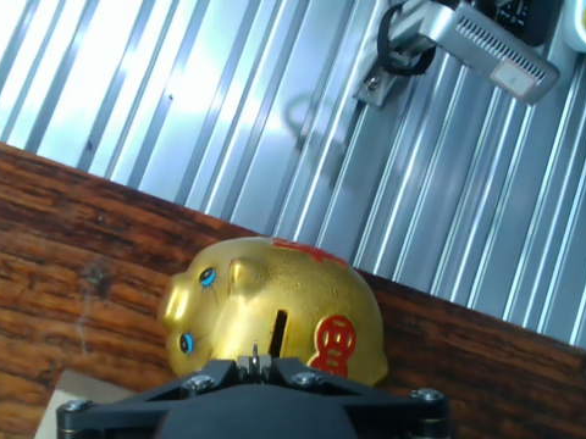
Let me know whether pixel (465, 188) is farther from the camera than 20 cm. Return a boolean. true
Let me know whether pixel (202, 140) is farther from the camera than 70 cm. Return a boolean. false
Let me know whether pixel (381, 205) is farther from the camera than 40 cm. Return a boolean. true
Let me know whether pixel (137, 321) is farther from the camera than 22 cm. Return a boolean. true
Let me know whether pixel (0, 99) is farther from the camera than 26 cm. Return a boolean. true
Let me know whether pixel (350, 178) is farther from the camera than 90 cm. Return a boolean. false
